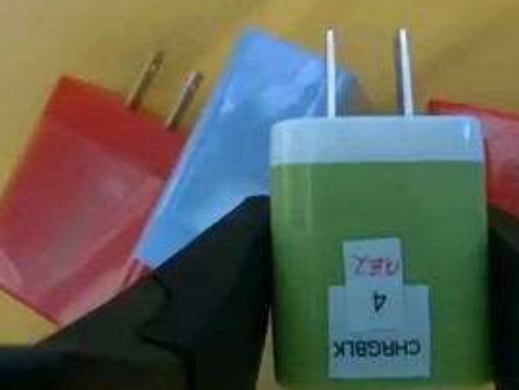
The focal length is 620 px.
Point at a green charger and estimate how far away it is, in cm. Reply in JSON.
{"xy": [377, 198], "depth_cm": 8.7}
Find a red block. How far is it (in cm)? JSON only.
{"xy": [54, 252], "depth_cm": 15.3}
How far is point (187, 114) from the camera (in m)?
0.182
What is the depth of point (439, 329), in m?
0.085
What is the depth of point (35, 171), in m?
0.157
